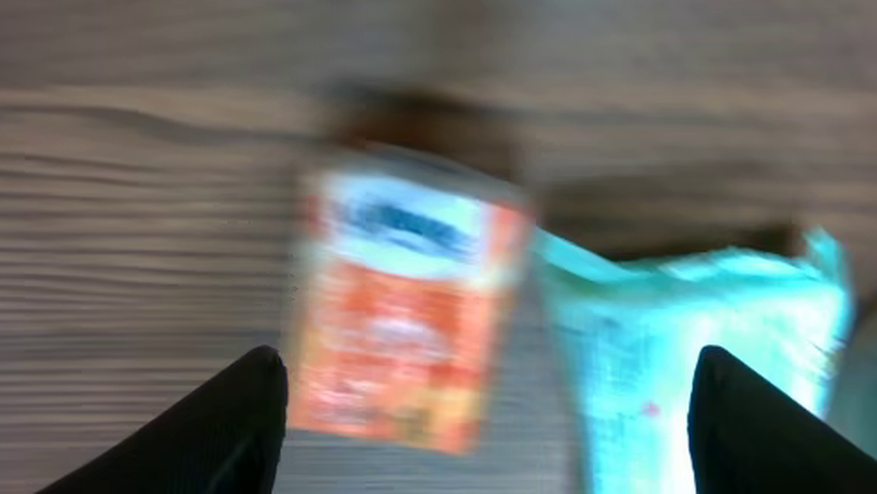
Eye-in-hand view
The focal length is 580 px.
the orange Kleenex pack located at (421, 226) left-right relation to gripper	left
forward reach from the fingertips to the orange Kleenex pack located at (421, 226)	1.8 inches
